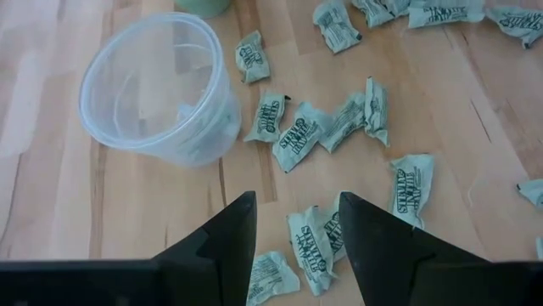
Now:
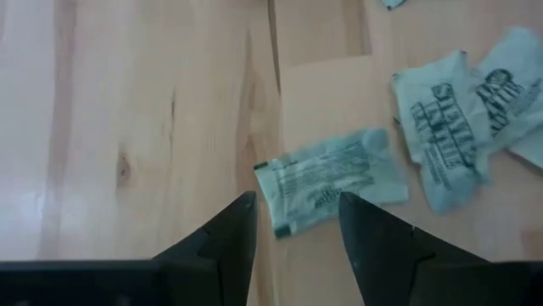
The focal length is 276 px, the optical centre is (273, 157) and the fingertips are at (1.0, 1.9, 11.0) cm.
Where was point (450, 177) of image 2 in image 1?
[314, 276]
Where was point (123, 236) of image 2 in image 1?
out of view
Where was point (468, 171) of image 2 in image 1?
[323, 273]
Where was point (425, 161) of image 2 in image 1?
[304, 268]
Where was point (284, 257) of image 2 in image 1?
out of view
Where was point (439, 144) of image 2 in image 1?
[308, 258]
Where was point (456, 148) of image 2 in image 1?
[315, 261]
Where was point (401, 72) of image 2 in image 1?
[289, 215]
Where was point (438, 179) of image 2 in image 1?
[310, 277]
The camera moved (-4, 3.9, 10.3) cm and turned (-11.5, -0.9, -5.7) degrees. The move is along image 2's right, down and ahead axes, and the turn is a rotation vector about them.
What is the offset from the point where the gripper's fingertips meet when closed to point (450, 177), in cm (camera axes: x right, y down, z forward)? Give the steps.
Match in image 1: (314, 276)
Lens distortion: small
Without the rotation = (314, 276) rotated by (11.5, 0.9, 5.7) degrees = (307, 218)
Disparity in x = 307 - 450 = -143 px
Pixels from centre = 307 - 273 = 34 px
Depth = (focal length * move right - pixels from centre * move ahead) / disparity = (276 * (-4) - 34 * 10.3) / (-143) = (-1104 - 350.2) / (-143) = -1454.2 / (-143) = 10.2 cm
Right of the camera = (x - centre x) * depth / focal length = (450 - 273) * 10.2 / 276 = 6.5 cm
Down from the camera = (y - centre y) * depth / focal length = (177 - 157) * 10.2 / 276 = 0.7 cm
From the fingertips = (right, down, depth) - fingertips = (6.5, 0.7, 10.2) - (1.0, 1.9, 11.0) = (5.5, -1.2, -0.8) cm
Between the fingers? no
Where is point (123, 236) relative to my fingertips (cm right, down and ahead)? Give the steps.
Match in image 1: out of view, so can't triangulate
Depth ≈ 13.3 cm
Right of the camera = (x - centre x) * depth / focal length = (123 - 273) * 13.3 / 276 = -7.2 cm
Down from the camera = (y - centre y) * depth / focal length = (236 - 157) * 13.3 / 276 = 3.8 cm
From the fingertips = (right, down, depth) - fingertips = (-7.2, 3.8, 13.3) - (1.0, 1.9, 11.0) = (-8.2, 1.9, 2.3) cm
Between the fingers? no
